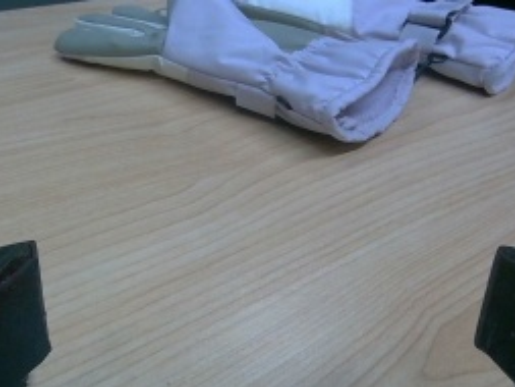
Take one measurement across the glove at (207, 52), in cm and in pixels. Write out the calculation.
Physical span ≈ 23.6 cm
Edge pixels: (76, 24), (408, 97)
Apparent span = √((408 - 76)² + (97 - 24)²) = 340 px
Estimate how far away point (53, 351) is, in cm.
14.4
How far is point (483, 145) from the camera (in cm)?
25.4
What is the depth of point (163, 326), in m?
0.153
